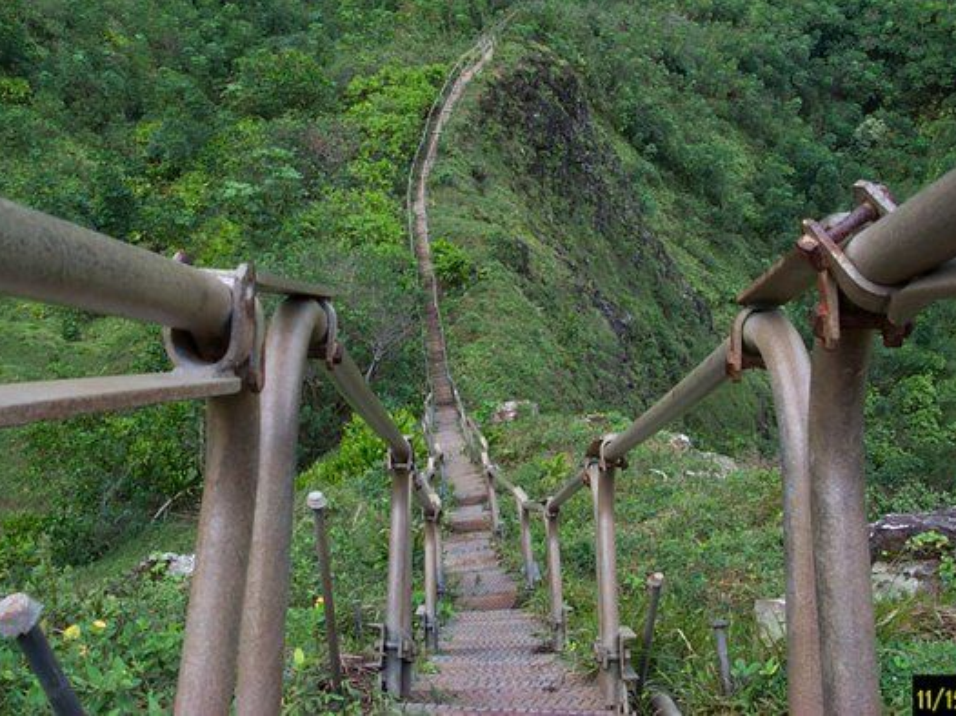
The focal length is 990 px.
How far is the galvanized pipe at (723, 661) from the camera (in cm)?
297.7
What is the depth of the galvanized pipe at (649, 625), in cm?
302.1
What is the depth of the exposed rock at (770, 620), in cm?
379.1
